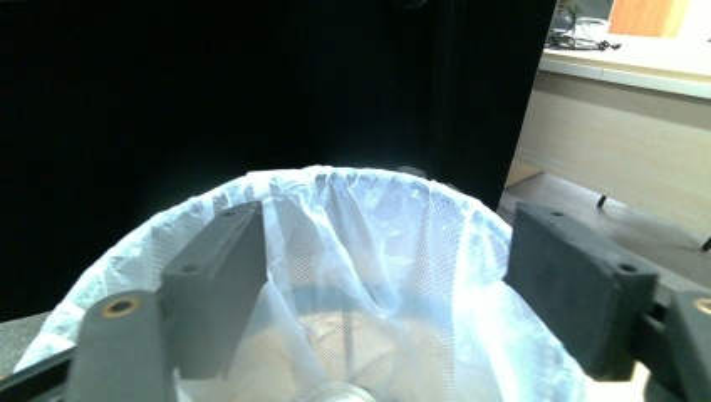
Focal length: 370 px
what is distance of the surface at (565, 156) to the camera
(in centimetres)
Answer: 158.2 cm, roughly.
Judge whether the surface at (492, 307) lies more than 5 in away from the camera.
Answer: Yes.
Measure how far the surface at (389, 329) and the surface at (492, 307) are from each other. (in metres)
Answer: Looks like 0.150 m.
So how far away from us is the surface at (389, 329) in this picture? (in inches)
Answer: It's roughly 12.6 in from the lens.
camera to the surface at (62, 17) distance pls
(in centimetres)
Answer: Approximately 83.9 cm.
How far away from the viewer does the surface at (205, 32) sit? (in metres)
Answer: Around 0.994 m.
